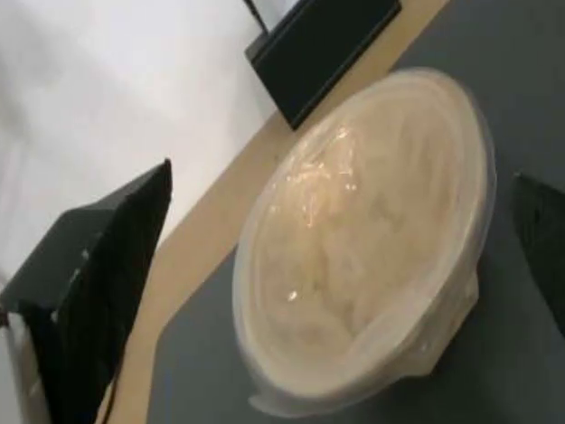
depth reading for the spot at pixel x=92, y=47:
677 millimeters
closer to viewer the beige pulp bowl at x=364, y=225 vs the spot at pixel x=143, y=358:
the beige pulp bowl at x=364, y=225
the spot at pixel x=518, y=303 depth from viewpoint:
210 millimeters
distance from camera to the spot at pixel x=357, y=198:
296 millimeters
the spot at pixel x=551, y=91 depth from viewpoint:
274 millimeters
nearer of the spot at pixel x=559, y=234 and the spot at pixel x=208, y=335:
the spot at pixel x=559, y=234
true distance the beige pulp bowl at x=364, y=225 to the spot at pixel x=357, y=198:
19 millimeters
